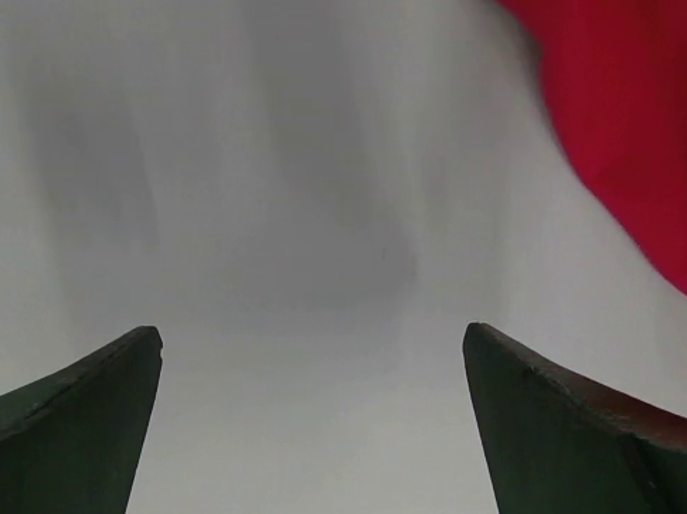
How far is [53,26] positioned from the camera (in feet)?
0.453

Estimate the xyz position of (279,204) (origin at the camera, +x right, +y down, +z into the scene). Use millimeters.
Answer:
(-18, -15, 157)

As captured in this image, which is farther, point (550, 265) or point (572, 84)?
point (550, 265)

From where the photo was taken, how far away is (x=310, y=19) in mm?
143

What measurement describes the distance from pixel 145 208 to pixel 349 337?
0.071m

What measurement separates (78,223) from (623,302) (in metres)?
0.165

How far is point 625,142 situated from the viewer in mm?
154

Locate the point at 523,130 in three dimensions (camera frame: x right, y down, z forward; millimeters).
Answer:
(50, -35, 156)

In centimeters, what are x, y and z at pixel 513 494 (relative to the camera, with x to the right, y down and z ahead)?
(3.5, 4.9, 11.4)

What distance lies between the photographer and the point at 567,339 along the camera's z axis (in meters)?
0.177

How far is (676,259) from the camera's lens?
0.548ft

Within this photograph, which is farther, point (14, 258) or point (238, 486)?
point (238, 486)

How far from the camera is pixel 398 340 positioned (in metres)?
0.173

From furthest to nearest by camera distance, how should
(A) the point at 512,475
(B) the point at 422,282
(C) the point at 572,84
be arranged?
(B) the point at 422,282 → (C) the point at 572,84 → (A) the point at 512,475

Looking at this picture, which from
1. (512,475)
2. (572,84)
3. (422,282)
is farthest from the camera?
(422,282)

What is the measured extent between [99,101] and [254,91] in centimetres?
4.1

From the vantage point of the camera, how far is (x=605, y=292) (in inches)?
6.82

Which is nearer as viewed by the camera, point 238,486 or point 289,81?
point 289,81

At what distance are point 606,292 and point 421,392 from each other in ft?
0.214

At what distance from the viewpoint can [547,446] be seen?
9.8cm

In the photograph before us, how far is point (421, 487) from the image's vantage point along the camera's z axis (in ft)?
0.626

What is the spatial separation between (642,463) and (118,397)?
3.81 inches

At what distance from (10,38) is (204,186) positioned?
0.061 m
